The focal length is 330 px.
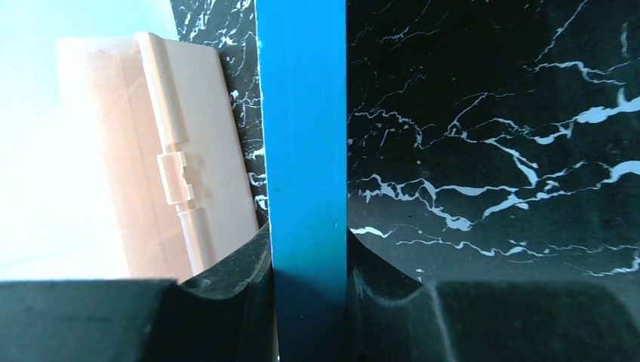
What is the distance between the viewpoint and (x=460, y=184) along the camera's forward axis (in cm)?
24.8

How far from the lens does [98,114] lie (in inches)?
16.10

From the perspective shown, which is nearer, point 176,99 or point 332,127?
point 332,127

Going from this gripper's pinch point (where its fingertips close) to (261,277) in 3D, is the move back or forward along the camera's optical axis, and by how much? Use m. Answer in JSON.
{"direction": "back", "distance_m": 0.065}

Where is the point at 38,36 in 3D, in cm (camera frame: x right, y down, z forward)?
(-46.8, -25.0, 54.7)

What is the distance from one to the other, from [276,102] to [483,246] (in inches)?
8.79

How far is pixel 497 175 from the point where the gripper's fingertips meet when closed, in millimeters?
152

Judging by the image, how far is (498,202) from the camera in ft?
0.747

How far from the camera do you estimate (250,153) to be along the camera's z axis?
50.5cm

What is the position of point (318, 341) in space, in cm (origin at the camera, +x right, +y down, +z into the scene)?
(0.1, 4.5, 9.3)

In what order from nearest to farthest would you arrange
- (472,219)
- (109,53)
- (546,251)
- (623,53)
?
(623,53) < (546,251) < (472,219) < (109,53)

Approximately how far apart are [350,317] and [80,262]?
0.615 m

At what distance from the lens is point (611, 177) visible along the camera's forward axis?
17.7 cm

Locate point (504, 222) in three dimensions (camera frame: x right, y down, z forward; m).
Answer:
(0.134, 0.027, 0.227)

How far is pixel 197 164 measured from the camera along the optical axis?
460mm

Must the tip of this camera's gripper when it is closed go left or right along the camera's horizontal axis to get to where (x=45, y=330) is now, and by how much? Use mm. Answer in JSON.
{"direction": "left", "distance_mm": 23}

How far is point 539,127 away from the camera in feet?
0.654

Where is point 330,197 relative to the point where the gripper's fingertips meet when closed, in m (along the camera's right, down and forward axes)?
(0.007, -0.014, -0.066)

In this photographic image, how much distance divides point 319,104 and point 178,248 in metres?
0.419

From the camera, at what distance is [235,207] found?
49.7 cm

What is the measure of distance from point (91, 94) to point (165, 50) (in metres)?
0.117

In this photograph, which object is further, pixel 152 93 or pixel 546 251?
pixel 152 93

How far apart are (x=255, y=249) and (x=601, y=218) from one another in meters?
0.200

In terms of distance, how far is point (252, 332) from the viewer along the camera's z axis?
0.078 m

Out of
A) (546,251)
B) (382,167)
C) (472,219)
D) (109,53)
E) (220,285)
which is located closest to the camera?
(220,285)

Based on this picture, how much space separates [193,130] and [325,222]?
427mm
